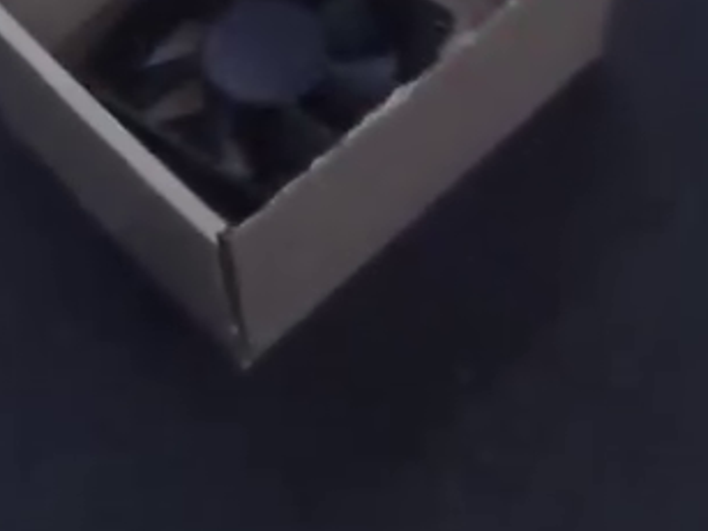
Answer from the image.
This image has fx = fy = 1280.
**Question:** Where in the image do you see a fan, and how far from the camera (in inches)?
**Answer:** [270, 47], 16 inches

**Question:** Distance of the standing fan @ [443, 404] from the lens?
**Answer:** not in view

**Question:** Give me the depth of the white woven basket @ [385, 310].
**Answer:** not in frame

